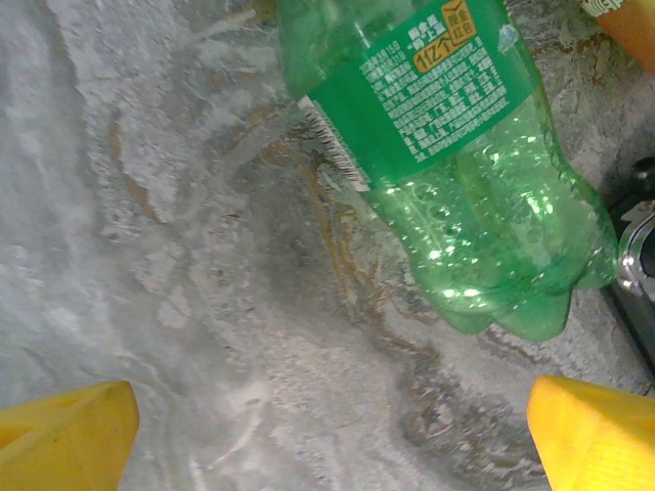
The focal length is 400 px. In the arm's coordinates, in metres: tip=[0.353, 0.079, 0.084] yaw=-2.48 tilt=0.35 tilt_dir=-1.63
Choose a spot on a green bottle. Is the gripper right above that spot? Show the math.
Green bottle: at (450, 154)
Going straight down, the gripper lands at: (291, 305)
Error right in the image ≈ 0.034 m
Error up in the image ≈ 0.056 m
Image right, in the arm's axes = (cos(yaw), sin(yaw)) = (cos(-2.48), sin(-2.48)) = (-0.789, -0.614)
Image up, in the arm's axes = (-sin(yaw), cos(yaw)) = (0.614, -0.789)
Move = error right × image right + error up × image up = 0.034 × (-0.789, -0.614) + 0.056 × (0.614, -0.789) = (0.008, -0.065) m
Goal = tip + move = (0.353, 0.079) + (0.008, -0.065) = (0.361, 0.014) m
Distance to move = √(0.008² + (-0.065)²) = 0.065 m
Lined up (within 0.02 m)? 0.065 ≥ 0.02, so no
